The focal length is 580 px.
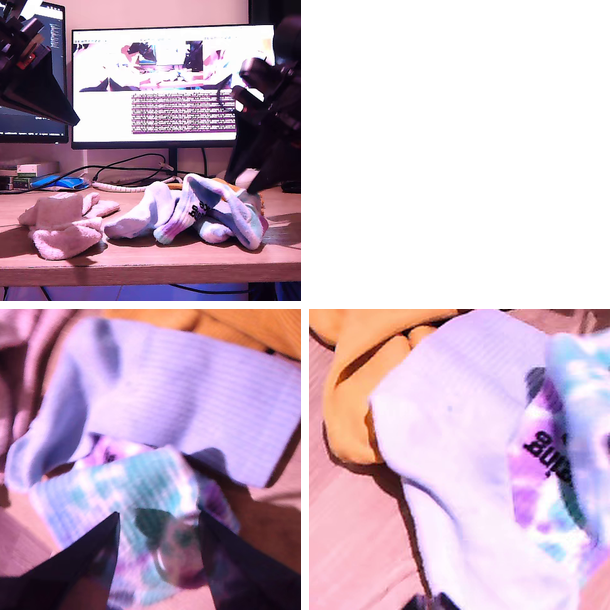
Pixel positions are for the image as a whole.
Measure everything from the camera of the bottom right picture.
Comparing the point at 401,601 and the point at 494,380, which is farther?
the point at 494,380

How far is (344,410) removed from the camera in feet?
0.95

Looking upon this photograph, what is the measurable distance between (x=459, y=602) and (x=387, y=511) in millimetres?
67

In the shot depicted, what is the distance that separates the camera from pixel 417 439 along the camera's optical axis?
0.27m

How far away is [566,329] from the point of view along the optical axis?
0.39m

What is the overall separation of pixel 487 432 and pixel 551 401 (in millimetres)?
37

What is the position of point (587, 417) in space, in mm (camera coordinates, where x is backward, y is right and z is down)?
(-259, 55, -18)

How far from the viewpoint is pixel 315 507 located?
0.30 meters

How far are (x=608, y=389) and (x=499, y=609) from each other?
107 millimetres

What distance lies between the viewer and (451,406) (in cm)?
29.7

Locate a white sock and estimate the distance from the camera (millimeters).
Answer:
(459,454), 281 millimeters

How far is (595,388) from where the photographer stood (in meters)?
0.27

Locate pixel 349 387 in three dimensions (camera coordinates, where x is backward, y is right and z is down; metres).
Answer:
(-0.298, -0.056, -0.037)

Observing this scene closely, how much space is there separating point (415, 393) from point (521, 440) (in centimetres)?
5.8

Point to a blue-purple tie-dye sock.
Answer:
(595, 427)

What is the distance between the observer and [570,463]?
27.2 cm

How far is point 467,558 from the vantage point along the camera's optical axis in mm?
261

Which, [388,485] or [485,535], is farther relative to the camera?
[388,485]
